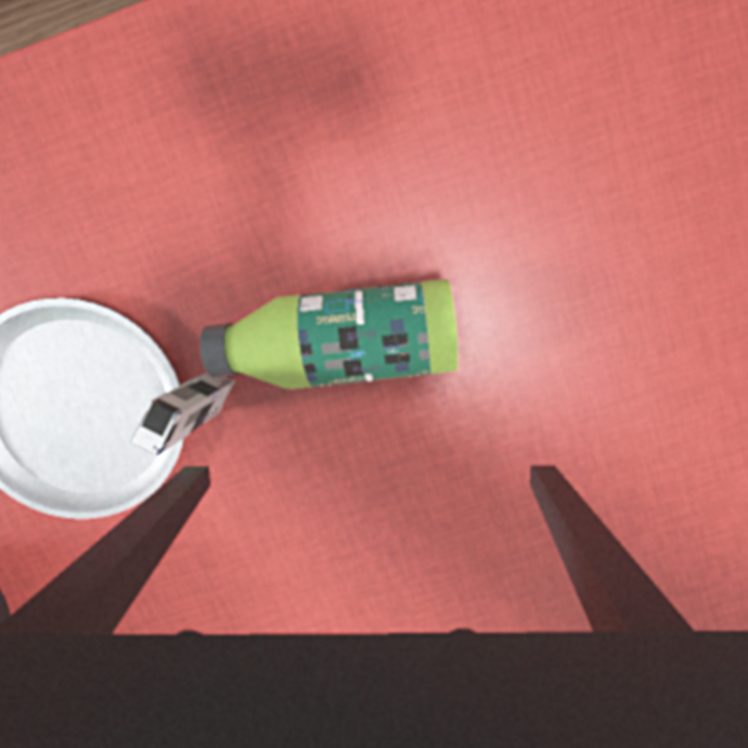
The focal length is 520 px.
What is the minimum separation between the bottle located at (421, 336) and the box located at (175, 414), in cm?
0.5 centimeters
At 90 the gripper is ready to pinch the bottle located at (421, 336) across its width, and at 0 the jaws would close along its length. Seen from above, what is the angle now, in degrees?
6°
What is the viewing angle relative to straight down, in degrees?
11°
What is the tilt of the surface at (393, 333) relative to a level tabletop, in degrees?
4°
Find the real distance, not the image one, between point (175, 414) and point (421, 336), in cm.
12.5 centimeters
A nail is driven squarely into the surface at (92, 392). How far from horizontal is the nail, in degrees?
90°
